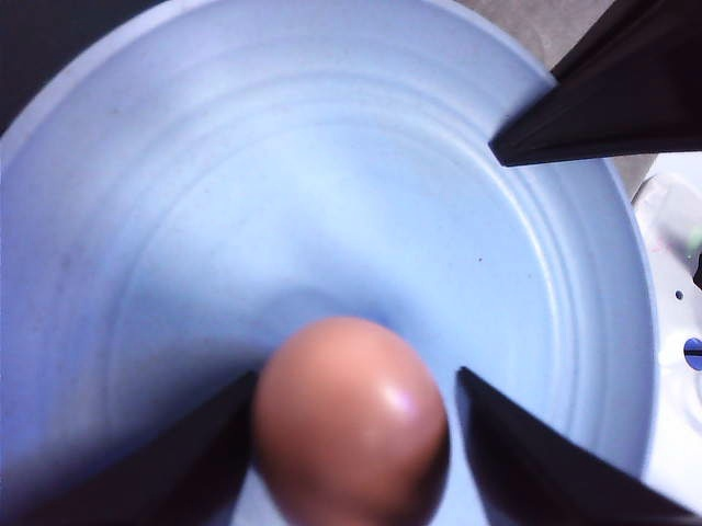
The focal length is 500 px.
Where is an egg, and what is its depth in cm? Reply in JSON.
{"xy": [349, 424], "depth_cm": 9.9}
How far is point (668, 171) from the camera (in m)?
0.339
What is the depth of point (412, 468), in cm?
9.9
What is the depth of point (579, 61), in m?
0.155
